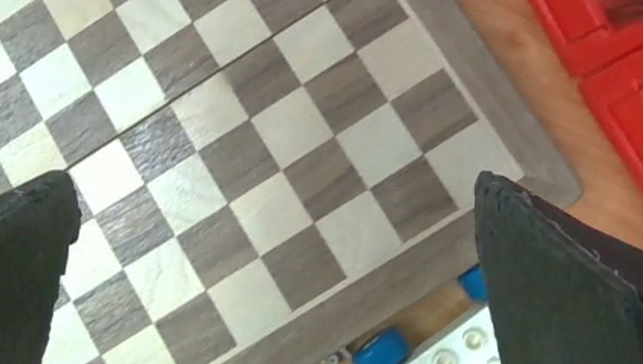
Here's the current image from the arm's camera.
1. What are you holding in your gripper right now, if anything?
I'm not holding anything; my gripper is open and empty.
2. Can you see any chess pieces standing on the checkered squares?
No, the visible squares are empty.
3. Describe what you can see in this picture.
A checkered board with a grey-brown border lies on an orange-brown wooden surface between two dark gripper fingers, with red plastic objects at the upper right and blue and white items near the bottom.
4. Give the 3D distance separating the chessboard at [189, 68] and pixel [380, 16].
9.8 cm
